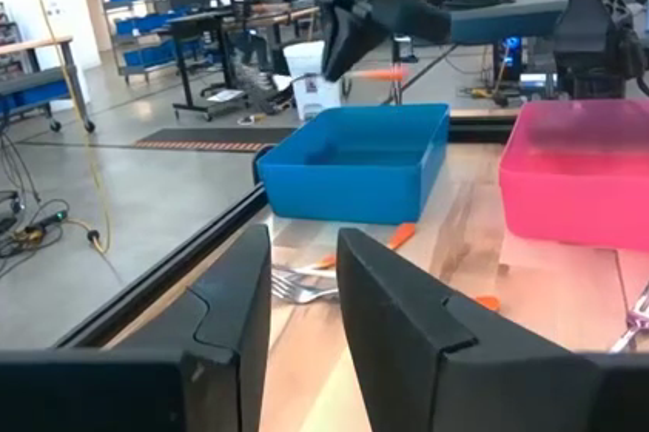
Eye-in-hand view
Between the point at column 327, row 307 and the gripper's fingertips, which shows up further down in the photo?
the point at column 327, row 307
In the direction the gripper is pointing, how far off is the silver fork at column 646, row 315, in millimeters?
about 187 mm
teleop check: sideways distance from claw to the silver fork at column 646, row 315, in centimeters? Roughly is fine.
right by 26 cm
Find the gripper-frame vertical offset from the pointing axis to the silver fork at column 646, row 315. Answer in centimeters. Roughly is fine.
down by 16 cm
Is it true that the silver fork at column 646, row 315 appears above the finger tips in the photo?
no
